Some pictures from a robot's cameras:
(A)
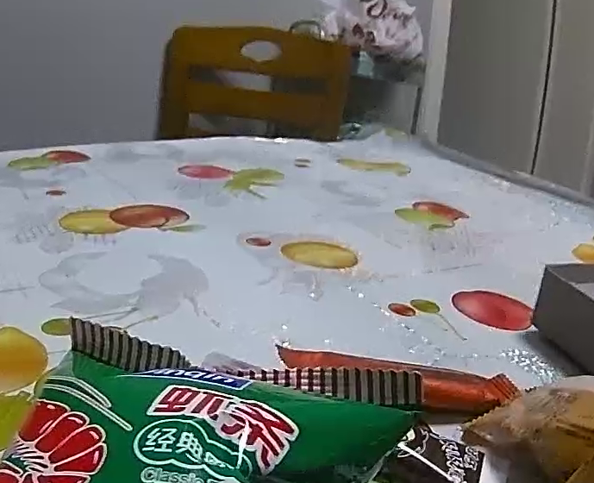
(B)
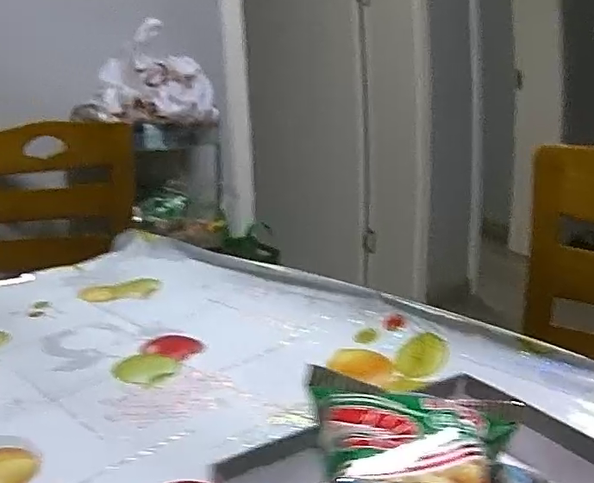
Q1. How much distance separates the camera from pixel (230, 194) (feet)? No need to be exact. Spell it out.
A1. six feet

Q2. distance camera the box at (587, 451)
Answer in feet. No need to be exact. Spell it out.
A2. one foot

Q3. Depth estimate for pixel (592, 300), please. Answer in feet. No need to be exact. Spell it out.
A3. three feet

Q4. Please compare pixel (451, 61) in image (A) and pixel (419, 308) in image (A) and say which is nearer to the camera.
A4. pixel (419, 308) in image (A)

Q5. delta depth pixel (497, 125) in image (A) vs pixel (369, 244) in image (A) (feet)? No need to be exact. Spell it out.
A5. seven feet

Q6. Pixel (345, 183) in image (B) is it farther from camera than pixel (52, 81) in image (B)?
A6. yes

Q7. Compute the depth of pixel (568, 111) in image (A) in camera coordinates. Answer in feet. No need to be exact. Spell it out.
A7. eight feet

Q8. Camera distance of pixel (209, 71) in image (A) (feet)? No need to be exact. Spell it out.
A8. five feet

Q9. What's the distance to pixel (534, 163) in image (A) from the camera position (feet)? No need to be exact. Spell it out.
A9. nine feet

